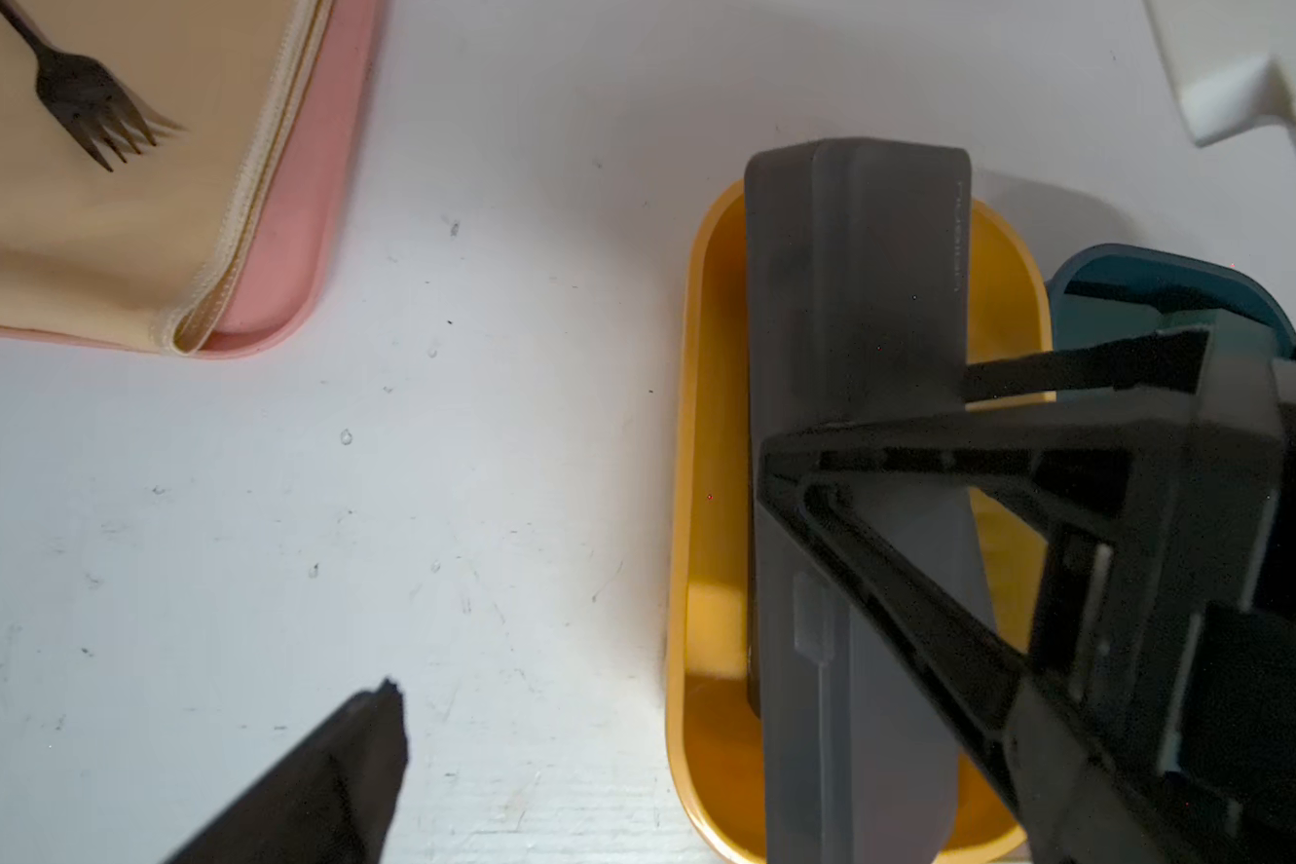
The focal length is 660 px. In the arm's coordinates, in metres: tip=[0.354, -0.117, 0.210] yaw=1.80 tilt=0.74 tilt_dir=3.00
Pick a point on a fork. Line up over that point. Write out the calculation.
Fork: pixel (88, 102)
Where the gripper would land: (565, 572)
Gap right in the image ≈ -0.187 m
Gap up in the image ≈ 0.167 m
Image right, in the arm's axes = (cos(yaw), sin(yaw)) = (cos(1.80), sin(1.80)) = (-0.227, 0.974)
Image up, in the arm's axes = (-sin(yaw), cos(yaw)) = (-0.974, -0.227)
Move = gap right * image right + gap up * image up = -0.187 * (-0.227, 0.974) + 0.167 * (-0.974, -0.227) = (-0.120, -0.220) m
Target = tip + move = (0.354, -0.117) + (-0.120, -0.220) = (0.234, -0.337) m
Distance to move = sqrt((-0.120)^2 + (-0.220)^2) = 0.251 m
Lined up before the move (within 0.02 m)? 0.251 >= 0.02, so no
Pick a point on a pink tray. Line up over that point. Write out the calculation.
Pink tray: pixel (288, 256)
Where the gripper would land: (565, 572)
Gap right in the image ≈ -0.116 m
Gap up in the image ≈ 0.118 m
Image right, in the arm's axes = (cos(yaw), sin(yaw)) = (cos(1.80), sin(1.80)) = (-0.227, 0.974)
Image up, in the arm's axes = (-sin(yaw), cos(yaw)) = (-0.974, -0.227)
Move = gap right * image right + gap up * image up = -0.116 * (-0.227, 0.974) + 0.118 * (-0.974, -0.227) = (-0.089, -0.140) m
Target = tip + move = (0.354, -0.117) + (-0.089, -0.140) = (0.265, -0.257) m
Distance to move = sqrt((-0.089)^2 + (-0.140)^2) = 0.166 m
Lined up before the move (within 0.02 m)? 0.166 >= 0.02, so no
